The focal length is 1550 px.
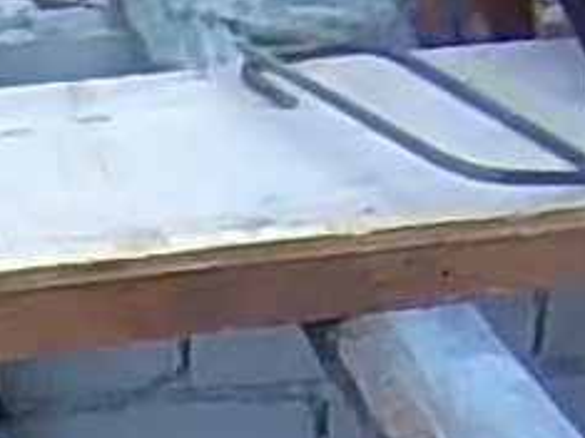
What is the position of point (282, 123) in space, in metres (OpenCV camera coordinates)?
(-0.007, -0.067, 1.084)

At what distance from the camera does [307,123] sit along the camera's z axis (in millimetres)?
1072

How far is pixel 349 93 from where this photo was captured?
1.099 meters

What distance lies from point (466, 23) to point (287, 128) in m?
0.617

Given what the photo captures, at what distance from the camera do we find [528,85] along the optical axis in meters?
1.126

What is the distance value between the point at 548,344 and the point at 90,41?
63.9cm

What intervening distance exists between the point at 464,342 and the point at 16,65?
811 mm

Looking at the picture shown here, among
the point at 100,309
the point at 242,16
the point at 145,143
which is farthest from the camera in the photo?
the point at 242,16

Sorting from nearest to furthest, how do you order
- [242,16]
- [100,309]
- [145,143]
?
[100,309] < [145,143] < [242,16]

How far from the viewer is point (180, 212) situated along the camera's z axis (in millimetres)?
942

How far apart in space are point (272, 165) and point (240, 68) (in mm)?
164

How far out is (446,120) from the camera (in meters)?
1.053

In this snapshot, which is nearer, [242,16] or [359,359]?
[359,359]

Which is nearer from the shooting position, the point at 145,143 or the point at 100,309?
the point at 100,309

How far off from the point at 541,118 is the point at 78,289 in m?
0.369

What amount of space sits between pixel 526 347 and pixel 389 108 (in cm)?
77.5

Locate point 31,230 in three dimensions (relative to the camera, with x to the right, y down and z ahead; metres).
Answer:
(-0.154, 0.007, 0.918)

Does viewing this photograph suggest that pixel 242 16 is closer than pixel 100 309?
No

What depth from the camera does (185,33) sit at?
4.842ft

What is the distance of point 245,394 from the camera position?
1.811 metres

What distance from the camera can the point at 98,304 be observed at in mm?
895

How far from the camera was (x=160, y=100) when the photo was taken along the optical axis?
1133 millimetres

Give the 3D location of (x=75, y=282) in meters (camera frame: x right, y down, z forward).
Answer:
(-0.123, 0.036, 0.884)
